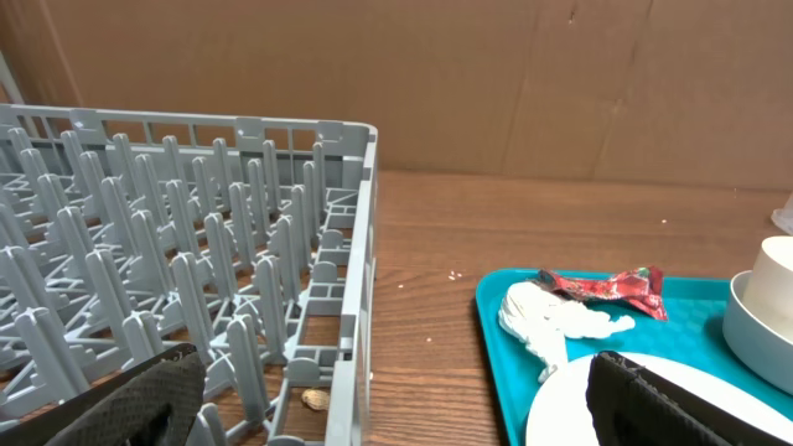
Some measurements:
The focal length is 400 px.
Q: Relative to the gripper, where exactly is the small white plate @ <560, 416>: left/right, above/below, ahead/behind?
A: 103 mm to the right, 148 mm down, 102 mm forward
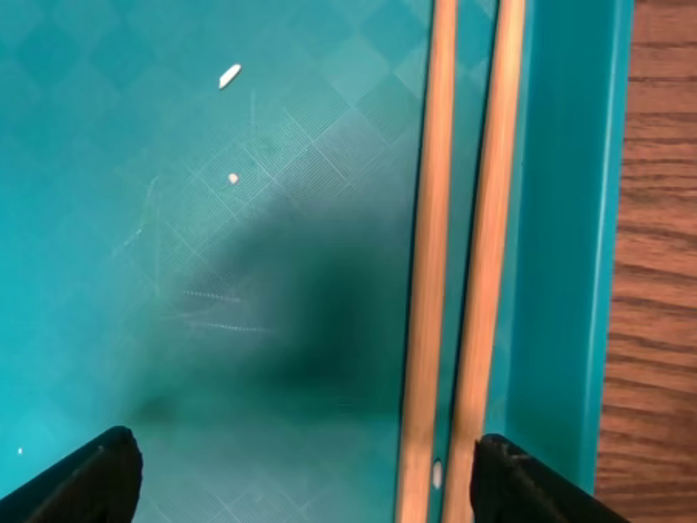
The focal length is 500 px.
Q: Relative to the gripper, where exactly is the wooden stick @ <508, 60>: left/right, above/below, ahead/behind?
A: 46 mm to the right, 67 mm up, 52 mm forward
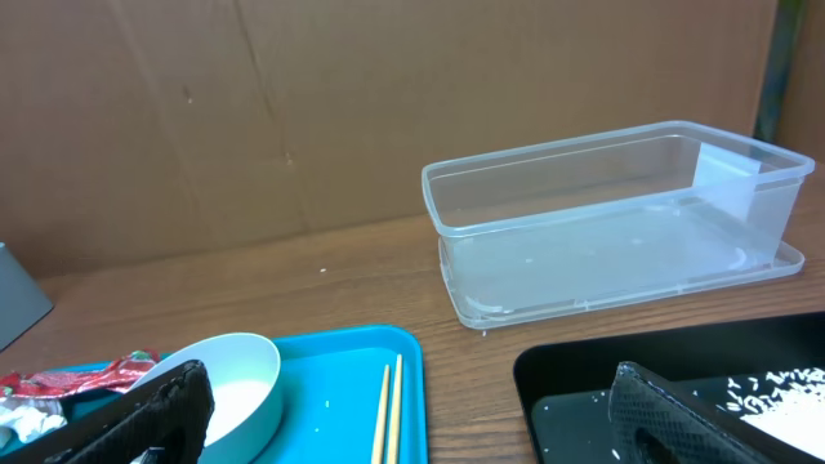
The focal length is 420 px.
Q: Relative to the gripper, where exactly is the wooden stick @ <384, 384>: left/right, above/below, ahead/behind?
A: 20 mm to the left, 177 mm down, 178 mm forward
